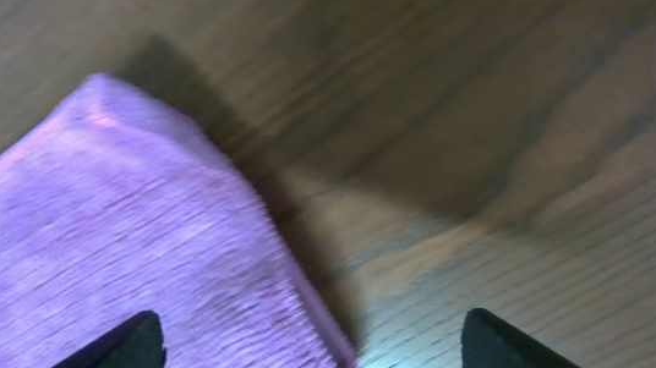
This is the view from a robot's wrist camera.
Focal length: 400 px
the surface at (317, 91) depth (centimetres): 15.3
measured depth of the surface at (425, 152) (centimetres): 14.6
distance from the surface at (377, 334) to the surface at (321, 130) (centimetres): 8.0
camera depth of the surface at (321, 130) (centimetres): 15.3
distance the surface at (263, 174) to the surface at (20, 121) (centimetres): 12.3
